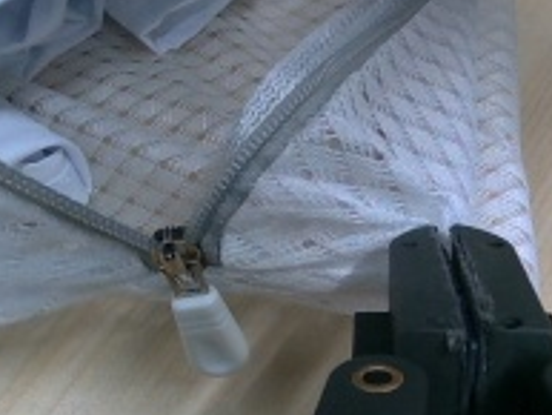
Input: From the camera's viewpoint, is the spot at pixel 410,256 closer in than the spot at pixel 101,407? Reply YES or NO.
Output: YES
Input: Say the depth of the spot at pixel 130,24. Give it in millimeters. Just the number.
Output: 149
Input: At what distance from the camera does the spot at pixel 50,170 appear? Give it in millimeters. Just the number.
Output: 125
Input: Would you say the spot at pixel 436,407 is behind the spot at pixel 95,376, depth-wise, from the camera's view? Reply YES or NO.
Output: NO
